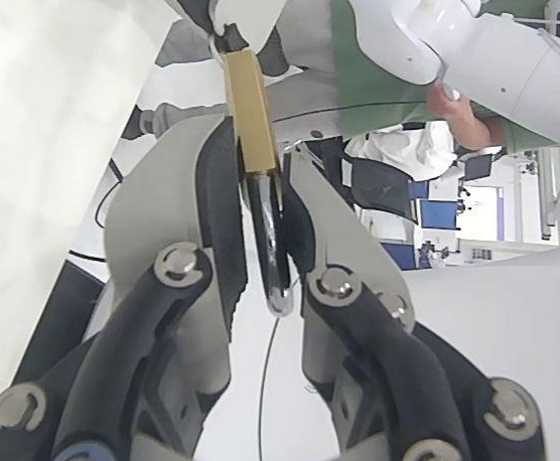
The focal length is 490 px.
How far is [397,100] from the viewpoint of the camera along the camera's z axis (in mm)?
1067

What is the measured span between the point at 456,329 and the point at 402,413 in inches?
11.93

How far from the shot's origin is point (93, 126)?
1.379ft

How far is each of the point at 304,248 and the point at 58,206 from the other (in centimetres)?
34.8

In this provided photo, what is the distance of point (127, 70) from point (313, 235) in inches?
16.45

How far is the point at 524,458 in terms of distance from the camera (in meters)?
0.072

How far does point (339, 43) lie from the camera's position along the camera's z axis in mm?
1054

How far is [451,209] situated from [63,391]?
142.87 inches

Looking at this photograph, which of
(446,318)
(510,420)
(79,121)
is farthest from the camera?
(79,121)

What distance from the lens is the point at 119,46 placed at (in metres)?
0.438

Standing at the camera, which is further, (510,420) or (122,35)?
(122,35)

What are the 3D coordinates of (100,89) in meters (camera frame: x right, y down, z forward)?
(-0.165, -0.128, 0.420)

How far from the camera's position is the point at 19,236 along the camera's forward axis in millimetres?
361

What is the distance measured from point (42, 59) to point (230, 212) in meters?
0.328

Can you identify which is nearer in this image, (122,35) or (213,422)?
(213,422)

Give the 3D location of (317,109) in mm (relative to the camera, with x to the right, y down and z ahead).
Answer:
(92, -288, 1130)

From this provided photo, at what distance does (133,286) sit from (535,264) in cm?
34.4

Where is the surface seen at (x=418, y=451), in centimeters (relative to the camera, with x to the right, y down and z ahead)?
(1.8, 2.8, 6.7)

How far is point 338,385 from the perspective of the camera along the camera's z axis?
9.0cm

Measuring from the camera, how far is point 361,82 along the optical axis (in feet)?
3.507

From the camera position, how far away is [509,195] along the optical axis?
4734 mm

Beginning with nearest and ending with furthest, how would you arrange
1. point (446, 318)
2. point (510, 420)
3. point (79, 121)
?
1. point (510, 420)
2. point (446, 318)
3. point (79, 121)
